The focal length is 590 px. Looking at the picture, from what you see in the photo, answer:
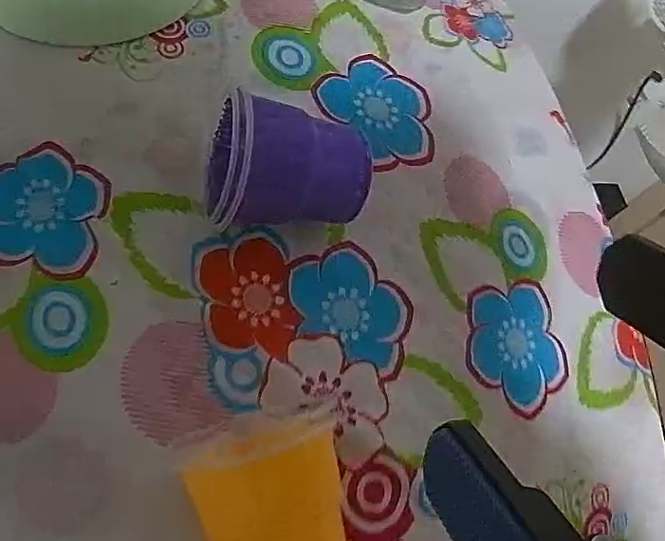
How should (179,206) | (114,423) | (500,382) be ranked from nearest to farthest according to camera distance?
(114,423) < (179,206) < (500,382)

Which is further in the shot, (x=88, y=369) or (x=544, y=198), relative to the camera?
(x=544, y=198)

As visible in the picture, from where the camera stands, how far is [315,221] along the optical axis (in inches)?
12.21

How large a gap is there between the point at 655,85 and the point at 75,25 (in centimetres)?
64.8

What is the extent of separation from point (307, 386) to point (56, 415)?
0.416 ft

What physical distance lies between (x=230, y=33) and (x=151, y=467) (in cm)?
27.9

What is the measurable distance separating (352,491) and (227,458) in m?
0.091

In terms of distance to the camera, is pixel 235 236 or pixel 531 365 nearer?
pixel 235 236

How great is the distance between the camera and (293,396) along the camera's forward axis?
0.294 m

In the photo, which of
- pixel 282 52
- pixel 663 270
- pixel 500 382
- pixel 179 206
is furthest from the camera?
pixel 282 52

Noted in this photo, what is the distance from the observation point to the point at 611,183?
132.9 centimetres

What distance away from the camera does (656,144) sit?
0.665 meters

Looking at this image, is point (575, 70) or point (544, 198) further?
point (575, 70)

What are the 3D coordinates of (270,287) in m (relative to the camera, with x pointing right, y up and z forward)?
(-0.033, -0.009, 0.311)

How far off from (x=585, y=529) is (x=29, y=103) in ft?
1.431

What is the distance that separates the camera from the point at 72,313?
0.271m

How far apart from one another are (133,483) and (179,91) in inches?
9.07

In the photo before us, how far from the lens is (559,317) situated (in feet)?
1.212

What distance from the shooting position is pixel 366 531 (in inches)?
11.07

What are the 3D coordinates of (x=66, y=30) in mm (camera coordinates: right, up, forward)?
(-164, 156, 323)

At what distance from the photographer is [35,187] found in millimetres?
287

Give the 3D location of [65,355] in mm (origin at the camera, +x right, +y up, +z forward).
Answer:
(-129, -43, 263)

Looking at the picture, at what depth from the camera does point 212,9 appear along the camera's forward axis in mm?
373
